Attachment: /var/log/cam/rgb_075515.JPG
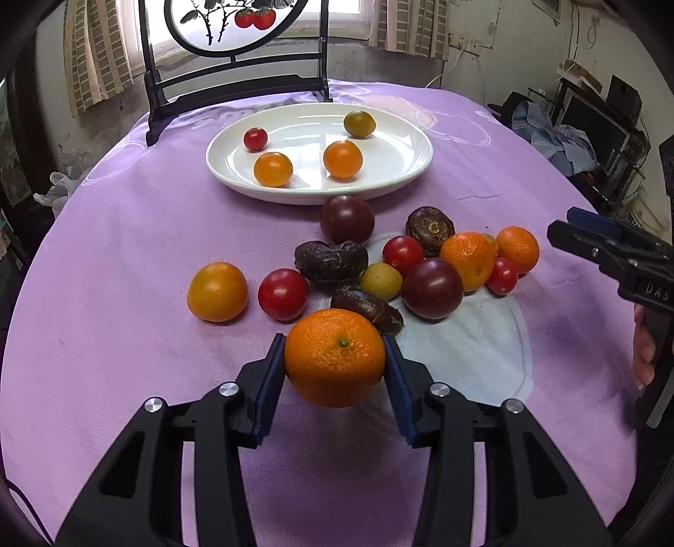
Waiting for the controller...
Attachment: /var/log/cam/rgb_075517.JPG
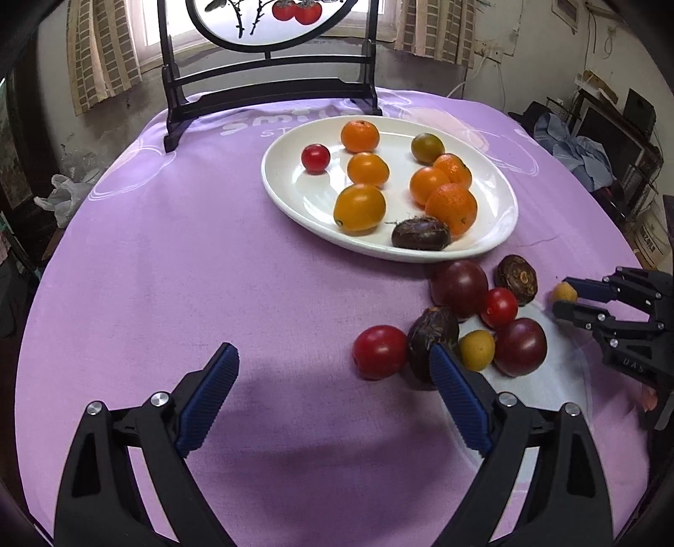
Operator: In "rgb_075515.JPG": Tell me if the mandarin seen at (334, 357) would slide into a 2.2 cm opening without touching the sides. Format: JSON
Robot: {"value": false}
